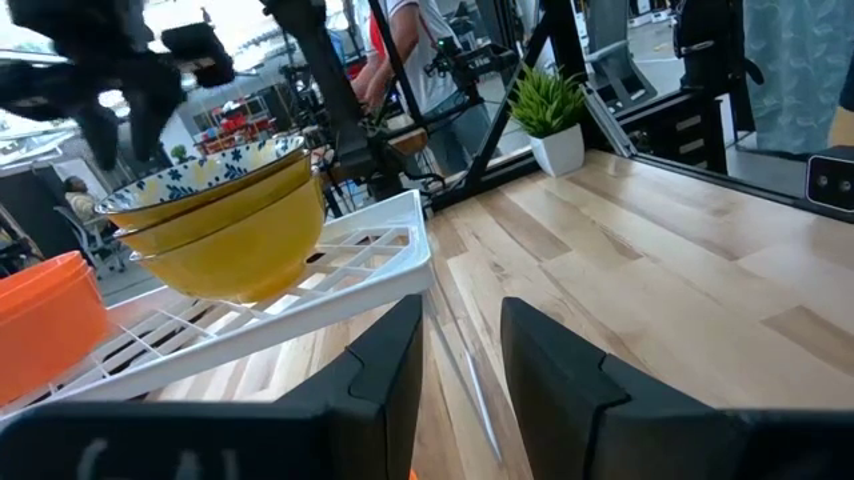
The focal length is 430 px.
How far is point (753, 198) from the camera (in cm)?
43.9
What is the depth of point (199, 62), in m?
0.376
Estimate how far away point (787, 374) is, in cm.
25.0
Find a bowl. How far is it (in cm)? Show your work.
Location: (242, 264)
Edge pixels: (172, 287), (322, 224)
Size in pixels = sqrt((322 - 172)**2 + (287 - 224)**2) = 163 px
Real size ~ 9.3 cm
Distance = focal length * real size / size in pixels = 430 * 9.3 / 163 = 24.5 cm
